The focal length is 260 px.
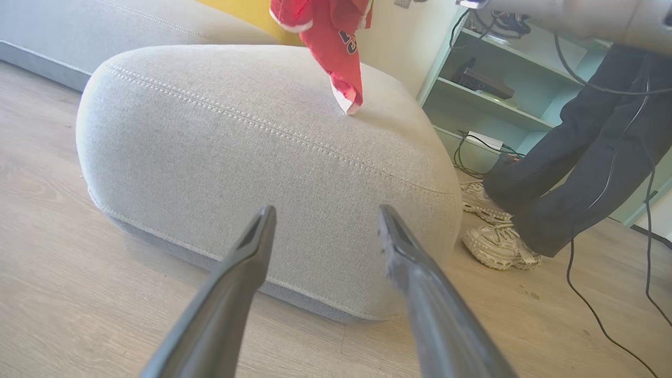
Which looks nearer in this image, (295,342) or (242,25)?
(295,342)

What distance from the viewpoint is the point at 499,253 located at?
80.0cm

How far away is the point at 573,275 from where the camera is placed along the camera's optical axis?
37.29 inches

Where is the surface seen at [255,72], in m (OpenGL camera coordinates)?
(-0.113, 0.159, -0.372)

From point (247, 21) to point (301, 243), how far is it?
1093mm

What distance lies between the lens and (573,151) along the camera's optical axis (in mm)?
843

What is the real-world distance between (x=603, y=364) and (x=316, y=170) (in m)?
0.923

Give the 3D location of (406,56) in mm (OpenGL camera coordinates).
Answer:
(447, 773, -1575)

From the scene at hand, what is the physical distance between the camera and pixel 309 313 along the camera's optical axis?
1.601 feet

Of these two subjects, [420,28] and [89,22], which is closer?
[89,22]

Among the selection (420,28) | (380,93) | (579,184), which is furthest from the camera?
(420,28)

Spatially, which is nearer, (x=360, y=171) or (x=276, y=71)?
(x=360, y=171)

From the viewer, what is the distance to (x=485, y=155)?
154.7cm

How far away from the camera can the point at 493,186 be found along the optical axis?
3.348 feet

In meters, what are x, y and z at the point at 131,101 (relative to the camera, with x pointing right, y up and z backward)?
(-0.249, 0.099, -0.309)

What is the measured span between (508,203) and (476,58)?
0.939m

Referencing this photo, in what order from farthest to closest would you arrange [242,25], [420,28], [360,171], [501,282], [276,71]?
[420,28] > [242,25] > [501,282] > [276,71] > [360,171]

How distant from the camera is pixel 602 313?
803 mm

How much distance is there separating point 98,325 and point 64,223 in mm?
238

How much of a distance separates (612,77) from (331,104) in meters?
0.945

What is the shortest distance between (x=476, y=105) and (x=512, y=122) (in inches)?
10.48

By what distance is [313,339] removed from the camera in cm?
44.9

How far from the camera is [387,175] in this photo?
1.010 ft
